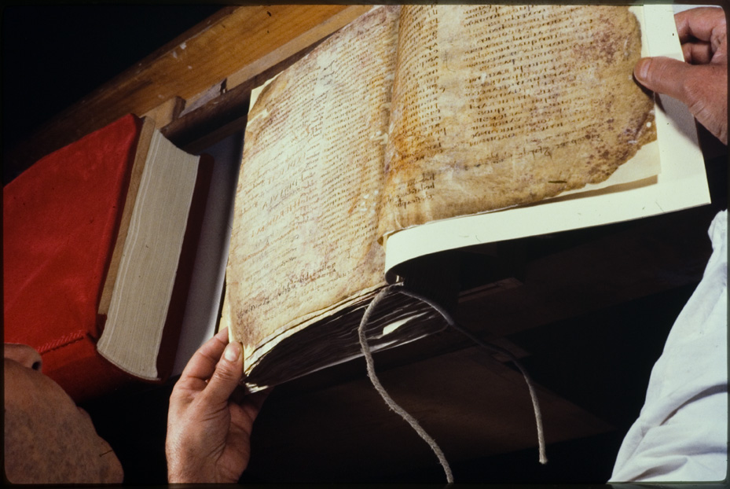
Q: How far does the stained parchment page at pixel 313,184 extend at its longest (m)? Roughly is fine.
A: That's around 0.28 m.
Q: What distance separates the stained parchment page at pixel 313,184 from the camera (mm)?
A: 751 mm or so.
